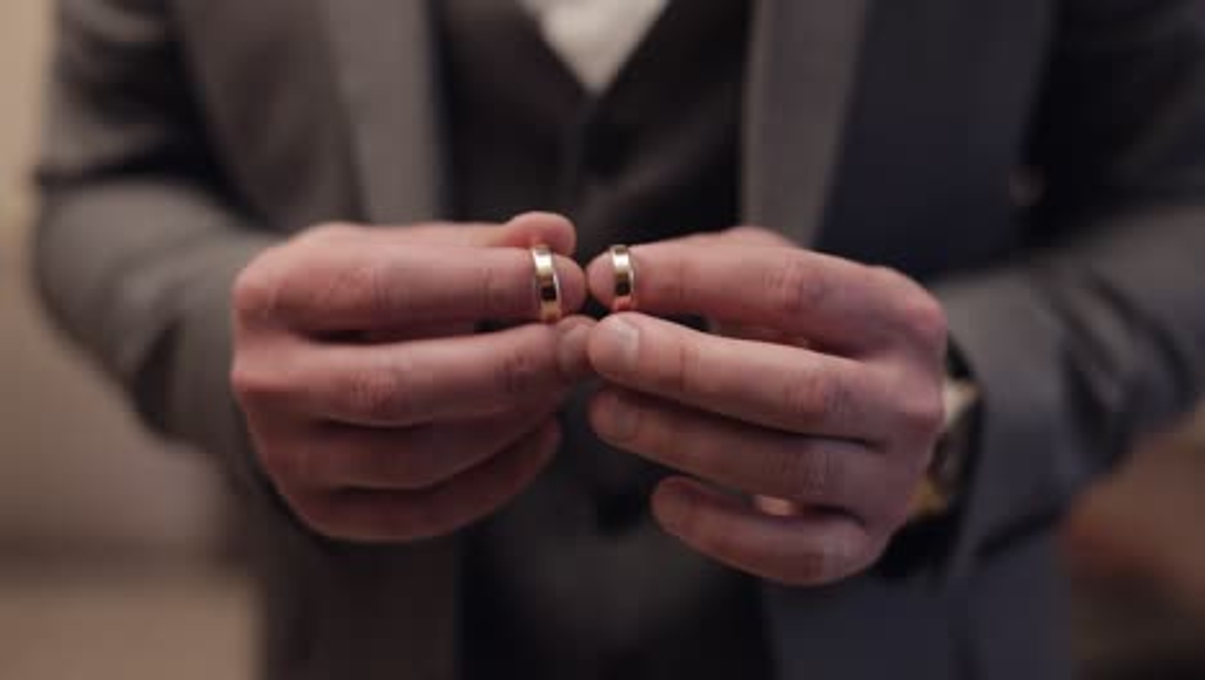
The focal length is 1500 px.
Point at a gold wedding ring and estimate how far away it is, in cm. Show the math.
Location: (547, 284)
Edge pixels: (541, 245), (552, 323)
Size in pixels = √((552 - 541)² + (323 - 245)²) = 79 px
Real size ≈ 1.9 cm
Distance = focal length × real size / size in pixels = 1500 × 1.9 / 79 = 36.1 cm
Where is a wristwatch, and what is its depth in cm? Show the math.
Location: (948, 452)
Edge pixels: (930, 519), (969, 379)
Size in pixels = √((969 - 930)² + (519 - 379)²) = 145 px
Real size ≈ 4.6 cm
Distance = focal length × real size / size in pixels = 1500 × 4.6 / 145 = 47.6 cm
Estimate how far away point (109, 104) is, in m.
0.555
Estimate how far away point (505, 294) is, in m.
0.374
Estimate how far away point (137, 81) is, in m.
0.544
